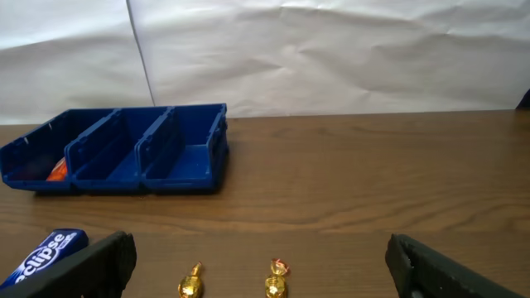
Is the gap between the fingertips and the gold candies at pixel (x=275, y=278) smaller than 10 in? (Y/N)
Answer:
Y
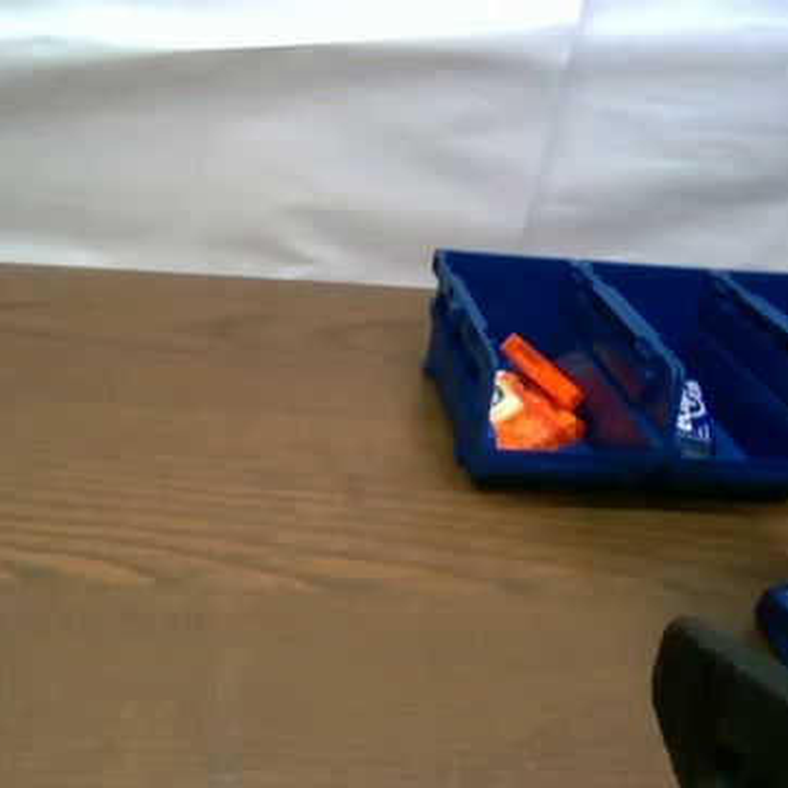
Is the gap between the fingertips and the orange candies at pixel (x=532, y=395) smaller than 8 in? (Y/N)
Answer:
N
